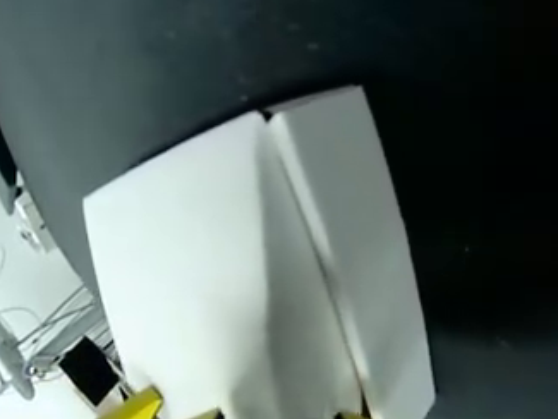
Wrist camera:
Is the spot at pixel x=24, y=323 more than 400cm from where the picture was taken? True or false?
false
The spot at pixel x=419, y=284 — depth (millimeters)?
The spot at pixel x=419, y=284 sits about 126mm away.
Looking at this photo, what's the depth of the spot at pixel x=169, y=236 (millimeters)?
I'd say 131mm.
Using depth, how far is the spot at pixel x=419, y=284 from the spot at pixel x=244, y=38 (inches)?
roughly 4.5in
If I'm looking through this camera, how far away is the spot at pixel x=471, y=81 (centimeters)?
Roughly 8.3cm.
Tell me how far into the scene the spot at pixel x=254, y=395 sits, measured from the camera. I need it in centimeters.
I'd estimate 10.1cm.
